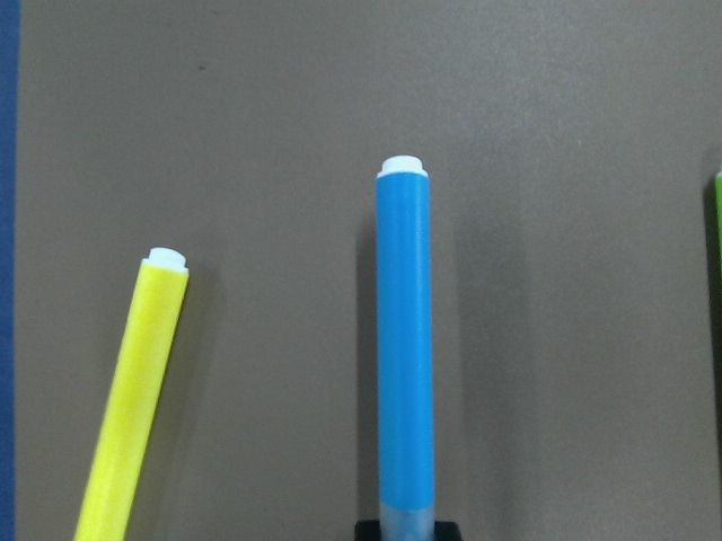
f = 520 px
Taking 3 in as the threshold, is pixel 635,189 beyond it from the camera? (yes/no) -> yes
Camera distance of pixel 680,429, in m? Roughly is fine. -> 0.16 m
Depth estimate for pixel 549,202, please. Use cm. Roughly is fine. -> 17 cm
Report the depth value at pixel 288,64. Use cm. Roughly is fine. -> 18 cm
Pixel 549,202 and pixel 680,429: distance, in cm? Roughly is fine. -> 8 cm
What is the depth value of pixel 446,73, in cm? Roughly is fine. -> 18 cm
